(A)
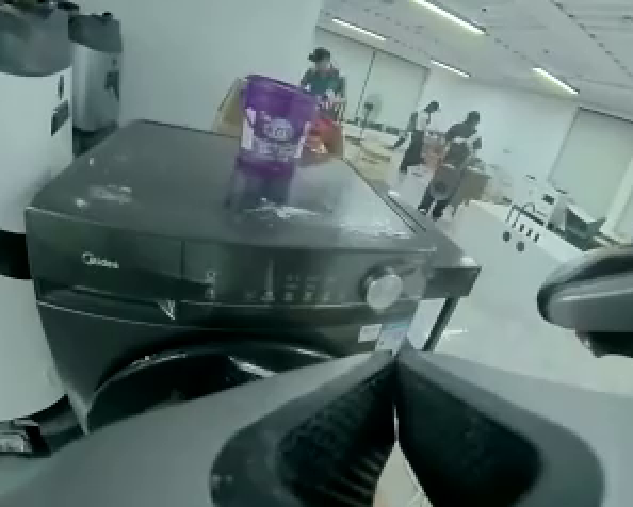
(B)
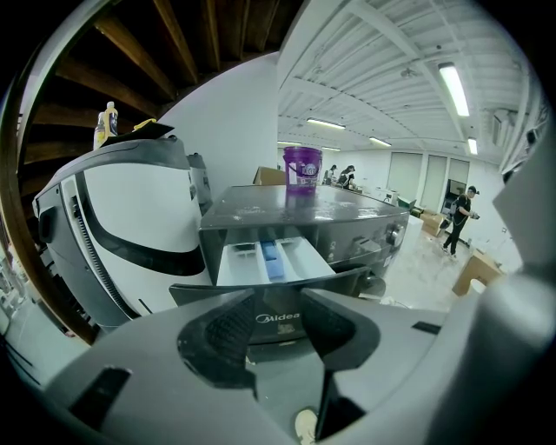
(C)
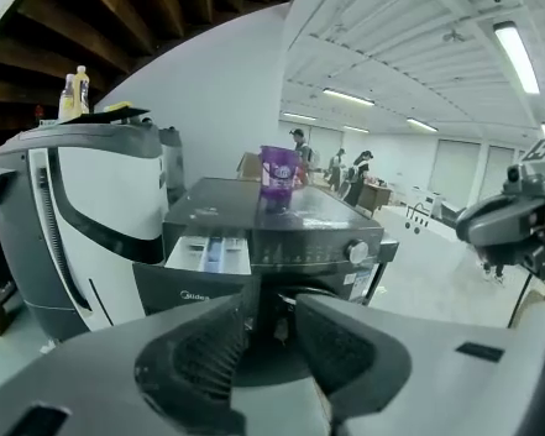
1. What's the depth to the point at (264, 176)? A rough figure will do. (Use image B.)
Around 4 ft.
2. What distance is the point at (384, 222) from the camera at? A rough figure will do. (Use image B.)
I'd say 1 ft.
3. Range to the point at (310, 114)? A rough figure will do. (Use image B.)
Roughly 10 ft.
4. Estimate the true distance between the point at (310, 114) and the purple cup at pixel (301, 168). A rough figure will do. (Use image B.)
About 13 ft.
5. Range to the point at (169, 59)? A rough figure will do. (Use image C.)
The depth is 4 ft.
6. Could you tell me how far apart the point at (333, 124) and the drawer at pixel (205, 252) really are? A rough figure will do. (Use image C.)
They're about 22 ft apart.
